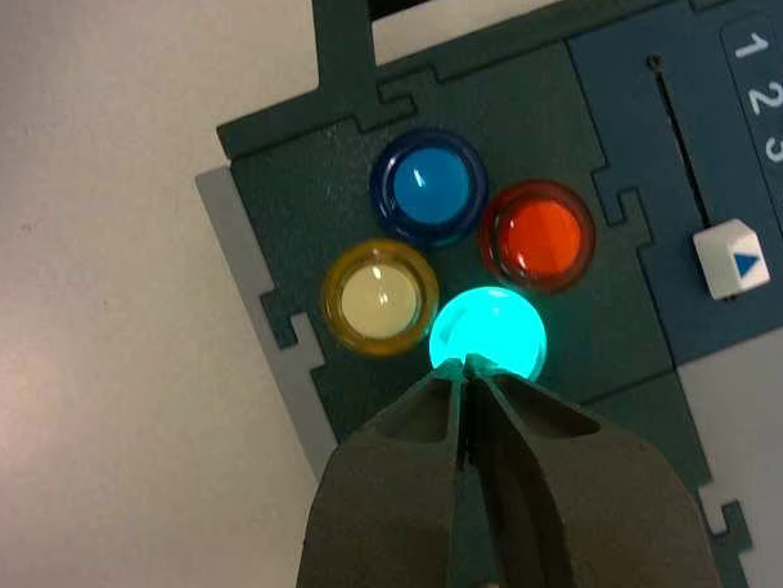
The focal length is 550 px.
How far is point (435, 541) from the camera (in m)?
0.069
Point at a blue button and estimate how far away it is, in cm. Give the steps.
Position in the image: (431, 188)
Edges: (432, 148), (432, 224)
Size in pixels = 224 - 148 = 76 px
Physical size ≈ 2.0 cm
Depth = focal length × physical size / size in pixels = 550 × 2.0 / 76 = 14.5 cm
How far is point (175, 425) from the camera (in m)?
0.243
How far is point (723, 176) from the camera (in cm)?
15.6
